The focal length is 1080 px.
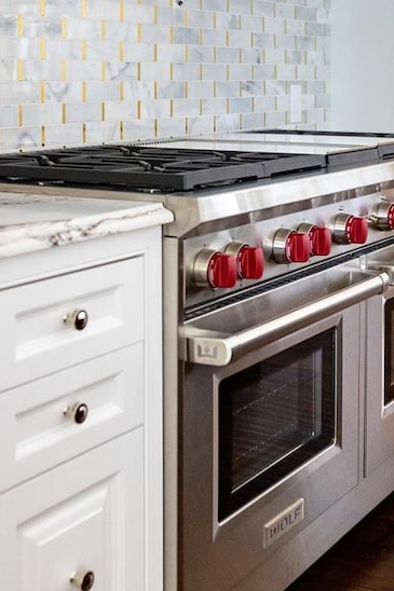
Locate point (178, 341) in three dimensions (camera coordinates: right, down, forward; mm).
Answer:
(-31, 77, 1834)

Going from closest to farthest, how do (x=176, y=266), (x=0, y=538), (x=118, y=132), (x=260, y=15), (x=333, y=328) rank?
1. (x=0, y=538)
2. (x=176, y=266)
3. (x=333, y=328)
4. (x=118, y=132)
5. (x=260, y=15)

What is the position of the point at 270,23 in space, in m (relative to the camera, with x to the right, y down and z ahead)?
(0.24, -0.91, 3.52)

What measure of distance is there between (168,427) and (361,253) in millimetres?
871

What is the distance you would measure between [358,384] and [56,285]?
111 cm

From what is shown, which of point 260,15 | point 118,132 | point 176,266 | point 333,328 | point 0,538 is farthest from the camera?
point 260,15

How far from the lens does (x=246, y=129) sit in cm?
343

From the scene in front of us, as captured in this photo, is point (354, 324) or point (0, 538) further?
point (354, 324)

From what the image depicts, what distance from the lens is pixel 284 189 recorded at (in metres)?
2.06

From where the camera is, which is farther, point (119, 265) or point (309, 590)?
point (309, 590)

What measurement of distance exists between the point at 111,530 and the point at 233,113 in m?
1.86

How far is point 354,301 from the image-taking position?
228 centimetres

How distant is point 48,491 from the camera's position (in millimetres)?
1620

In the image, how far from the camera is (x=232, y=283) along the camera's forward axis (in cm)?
186

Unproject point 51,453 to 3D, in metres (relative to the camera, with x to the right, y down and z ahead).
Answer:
(-0.21, 0.23, 1.62)

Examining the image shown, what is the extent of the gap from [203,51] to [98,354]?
5.57ft

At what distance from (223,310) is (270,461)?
379mm

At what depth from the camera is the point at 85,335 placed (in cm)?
166

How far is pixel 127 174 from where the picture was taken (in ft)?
6.26

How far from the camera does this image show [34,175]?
202 cm

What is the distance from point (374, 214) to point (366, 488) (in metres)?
0.66

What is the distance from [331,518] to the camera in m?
2.46
